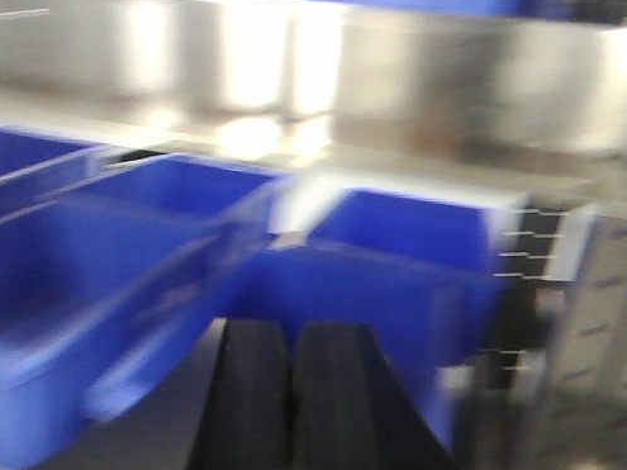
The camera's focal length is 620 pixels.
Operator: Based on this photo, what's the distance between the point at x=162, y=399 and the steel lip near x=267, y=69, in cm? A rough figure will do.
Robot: 37 centimeters
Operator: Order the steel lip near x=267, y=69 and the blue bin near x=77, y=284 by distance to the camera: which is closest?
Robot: the steel lip
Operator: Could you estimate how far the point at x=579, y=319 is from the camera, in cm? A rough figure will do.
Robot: 60 centimeters
